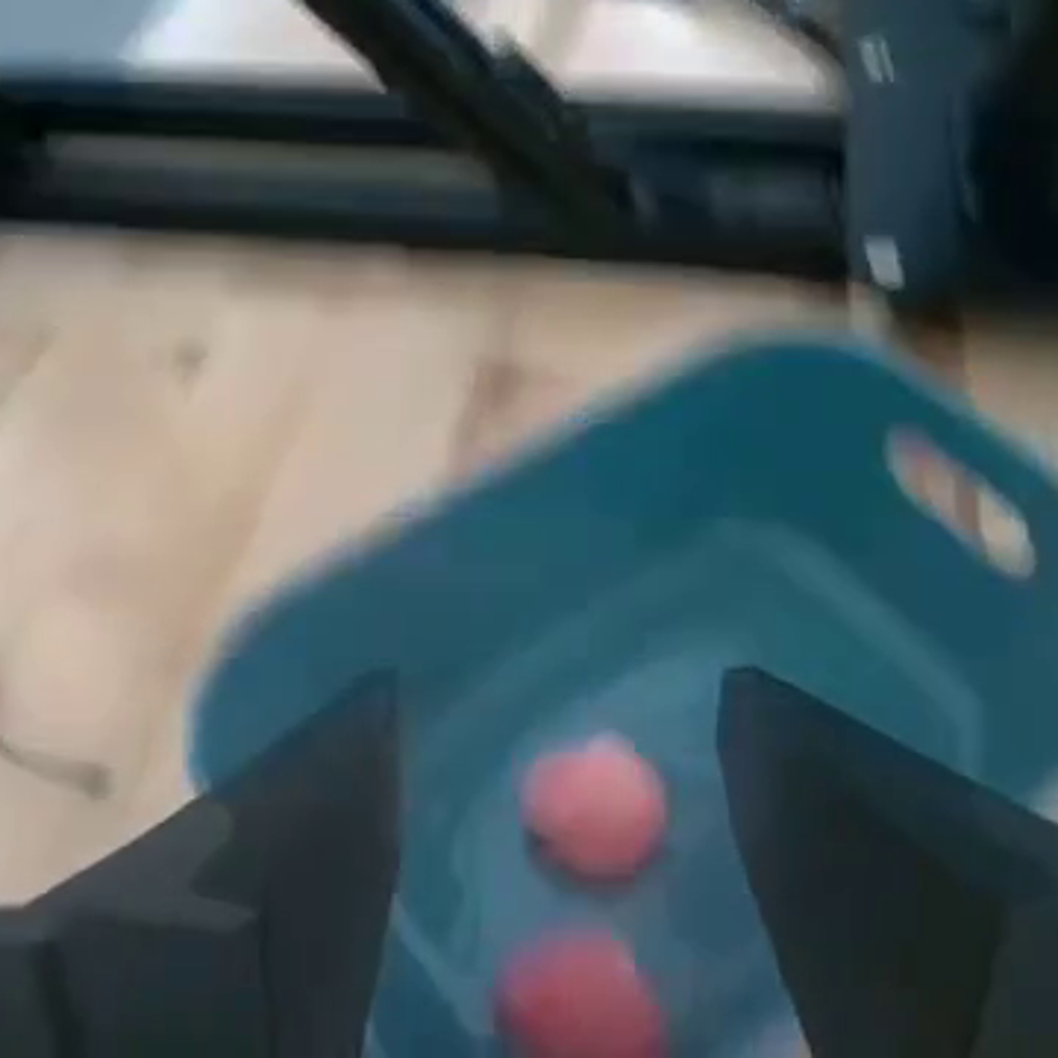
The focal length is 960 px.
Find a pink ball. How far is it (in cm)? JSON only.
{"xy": [595, 809], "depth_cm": 19.0}
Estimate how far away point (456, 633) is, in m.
0.204
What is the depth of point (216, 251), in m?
0.331
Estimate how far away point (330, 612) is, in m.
0.178
